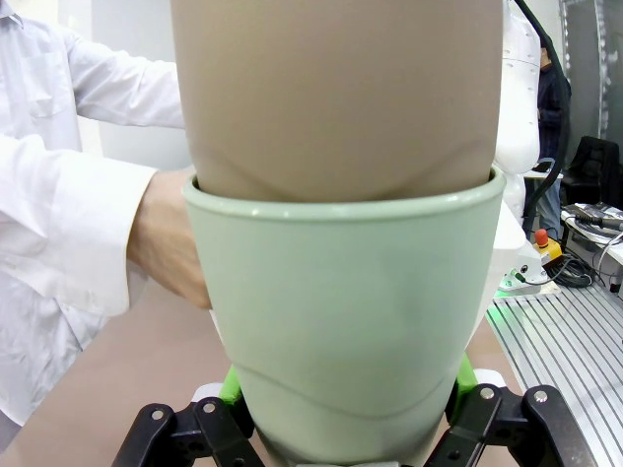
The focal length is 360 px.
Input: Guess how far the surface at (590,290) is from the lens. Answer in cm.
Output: 73.5cm
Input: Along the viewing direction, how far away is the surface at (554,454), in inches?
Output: 2.4in
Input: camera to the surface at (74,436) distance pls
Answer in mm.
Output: 296mm
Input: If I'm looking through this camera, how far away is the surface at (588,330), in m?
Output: 0.600m
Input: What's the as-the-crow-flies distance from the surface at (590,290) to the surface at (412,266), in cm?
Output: 99.9cm
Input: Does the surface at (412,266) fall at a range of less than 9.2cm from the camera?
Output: yep
